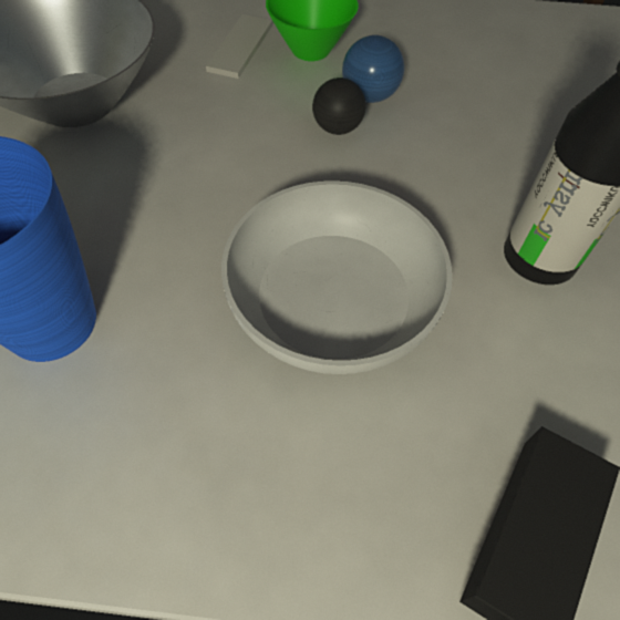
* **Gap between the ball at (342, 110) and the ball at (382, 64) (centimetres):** 0.5
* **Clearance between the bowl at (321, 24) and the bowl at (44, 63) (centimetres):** 9.8
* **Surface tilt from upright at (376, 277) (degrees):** 90
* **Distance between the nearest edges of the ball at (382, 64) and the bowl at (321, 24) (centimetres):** 2.2
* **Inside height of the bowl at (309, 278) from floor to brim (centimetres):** 3.2
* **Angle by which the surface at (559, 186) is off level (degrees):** 90
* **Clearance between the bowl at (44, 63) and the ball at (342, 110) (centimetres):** 12.8
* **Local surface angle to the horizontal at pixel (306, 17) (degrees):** 61
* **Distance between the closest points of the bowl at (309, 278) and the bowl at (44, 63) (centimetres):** 14.6
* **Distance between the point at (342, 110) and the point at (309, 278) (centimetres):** 14.5
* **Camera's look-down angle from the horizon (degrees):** 57
